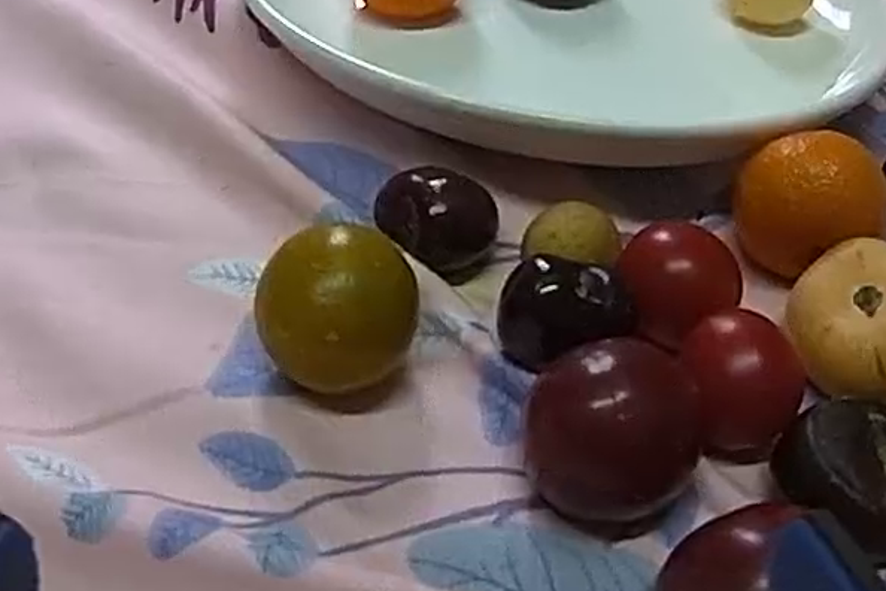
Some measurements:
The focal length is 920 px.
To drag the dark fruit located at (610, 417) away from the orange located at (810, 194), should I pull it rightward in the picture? no
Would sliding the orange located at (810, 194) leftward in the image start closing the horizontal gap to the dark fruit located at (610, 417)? yes
